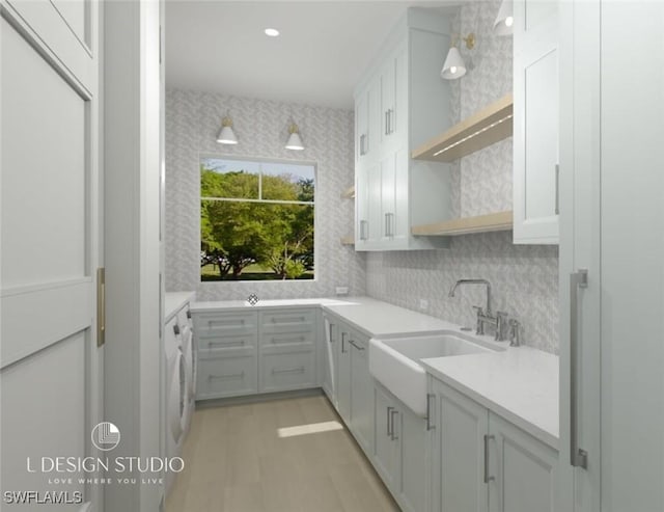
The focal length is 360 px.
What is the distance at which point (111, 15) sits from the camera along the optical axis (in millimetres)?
952

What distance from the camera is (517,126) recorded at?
1.47 metres

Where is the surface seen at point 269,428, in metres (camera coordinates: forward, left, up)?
(2.87, 0.50, -1.38)

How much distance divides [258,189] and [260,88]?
1.05 meters

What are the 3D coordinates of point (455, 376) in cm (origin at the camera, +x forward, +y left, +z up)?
(137, -47, -46)

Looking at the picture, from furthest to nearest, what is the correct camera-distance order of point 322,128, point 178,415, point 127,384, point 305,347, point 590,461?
point 322,128, point 305,347, point 178,415, point 127,384, point 590,461

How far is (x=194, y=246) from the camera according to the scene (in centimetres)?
371

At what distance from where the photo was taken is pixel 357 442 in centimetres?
259

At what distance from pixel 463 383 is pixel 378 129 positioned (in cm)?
222

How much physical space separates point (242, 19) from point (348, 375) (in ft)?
8.88

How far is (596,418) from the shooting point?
747mm

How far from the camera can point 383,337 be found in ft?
7.00

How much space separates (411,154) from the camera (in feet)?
8.02

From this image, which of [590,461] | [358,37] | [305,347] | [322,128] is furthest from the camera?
[322,128]

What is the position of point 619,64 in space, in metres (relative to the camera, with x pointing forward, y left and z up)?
(0.71, -0.57, 0.38)

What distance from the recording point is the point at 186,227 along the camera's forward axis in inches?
145

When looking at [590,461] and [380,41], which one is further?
[380,41]

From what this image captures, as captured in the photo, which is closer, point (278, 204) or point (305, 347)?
point (305, 347)

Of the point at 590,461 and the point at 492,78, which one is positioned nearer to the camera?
the point at 590,461

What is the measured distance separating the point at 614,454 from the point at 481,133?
5.37ft

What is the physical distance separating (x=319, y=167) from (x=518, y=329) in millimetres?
2850

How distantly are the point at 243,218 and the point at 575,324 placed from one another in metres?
3.81

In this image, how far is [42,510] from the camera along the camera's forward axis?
2.11 ft
